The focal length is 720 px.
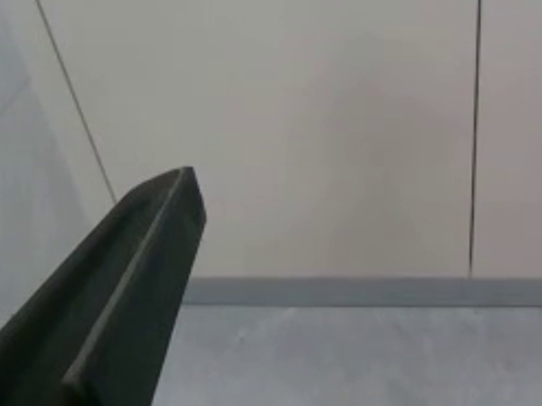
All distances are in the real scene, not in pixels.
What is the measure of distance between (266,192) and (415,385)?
0.306 metres

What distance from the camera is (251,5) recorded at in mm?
647

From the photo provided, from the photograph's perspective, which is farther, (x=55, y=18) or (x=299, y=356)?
(x=299, y=356)

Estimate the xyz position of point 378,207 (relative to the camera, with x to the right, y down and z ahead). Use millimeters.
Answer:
(121, 4, 784)

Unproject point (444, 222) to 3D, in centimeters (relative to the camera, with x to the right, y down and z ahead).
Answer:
(19.6, 2.2, 78.5)

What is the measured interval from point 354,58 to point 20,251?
36.1 centimetres

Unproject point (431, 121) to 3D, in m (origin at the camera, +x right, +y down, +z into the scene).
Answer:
(0.161, -0.082, 0.697)

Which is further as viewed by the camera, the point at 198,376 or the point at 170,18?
the point at 198,376

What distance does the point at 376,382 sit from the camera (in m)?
0.870

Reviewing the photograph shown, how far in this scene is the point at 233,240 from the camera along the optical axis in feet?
2.784

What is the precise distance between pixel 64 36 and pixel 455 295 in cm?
56.1

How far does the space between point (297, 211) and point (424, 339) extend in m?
0.264

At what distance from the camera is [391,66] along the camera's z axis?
664 mm

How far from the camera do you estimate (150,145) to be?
0.771 meters

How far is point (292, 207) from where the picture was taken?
31.57 inches

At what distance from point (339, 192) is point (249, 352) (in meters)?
0.284

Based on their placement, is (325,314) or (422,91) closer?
(422,91)

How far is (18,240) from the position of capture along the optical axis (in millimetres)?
716

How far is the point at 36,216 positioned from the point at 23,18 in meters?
0.186

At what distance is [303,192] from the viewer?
78.2 cm

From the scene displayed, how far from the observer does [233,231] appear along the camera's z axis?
0.838 metres
